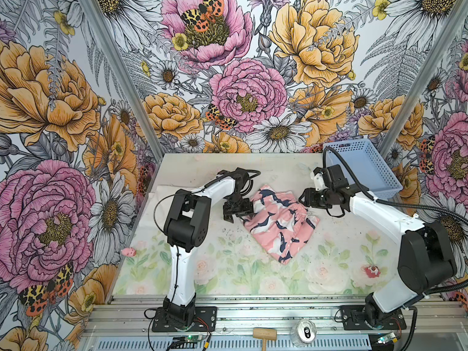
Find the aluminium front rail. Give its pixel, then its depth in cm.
(238, 317), 76.8 cm
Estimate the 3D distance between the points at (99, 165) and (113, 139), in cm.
12.4
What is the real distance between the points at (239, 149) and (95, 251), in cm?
75.9
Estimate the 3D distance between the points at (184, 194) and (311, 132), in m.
0.784
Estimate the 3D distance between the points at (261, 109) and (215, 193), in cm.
56.9
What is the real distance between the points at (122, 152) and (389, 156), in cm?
126.9
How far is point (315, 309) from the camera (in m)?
0.788
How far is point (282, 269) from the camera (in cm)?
85.8
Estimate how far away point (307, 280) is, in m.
0.834
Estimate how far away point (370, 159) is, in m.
1.197
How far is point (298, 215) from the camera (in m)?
0.952
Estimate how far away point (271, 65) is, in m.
0.922
